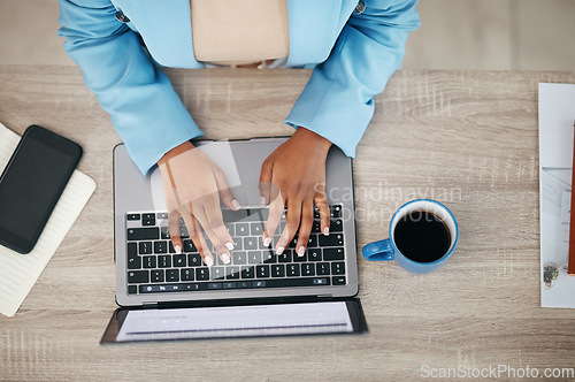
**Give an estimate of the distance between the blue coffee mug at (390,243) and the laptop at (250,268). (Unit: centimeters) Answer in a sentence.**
In the real scene, the blue coffee mug at (390,243) and the laptop at (250,268) are separated by 18 centimeters, point to point.

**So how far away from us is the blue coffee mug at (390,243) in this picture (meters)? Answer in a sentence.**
From the lens, the blue coffee mug at (390,243) is about 0.75 meters away.

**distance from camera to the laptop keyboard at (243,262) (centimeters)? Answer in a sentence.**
The range from the camera to the laptop keyboard at (243,262) is 80 centimeters.

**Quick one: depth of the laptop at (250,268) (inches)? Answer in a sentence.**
Measured from the camera, the laptop at (250,268) is 32 inches away.

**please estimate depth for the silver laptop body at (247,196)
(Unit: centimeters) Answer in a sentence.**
The silver laptop body at (247,196) is at a depth of 82 centimeters.

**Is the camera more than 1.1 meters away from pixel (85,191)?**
No

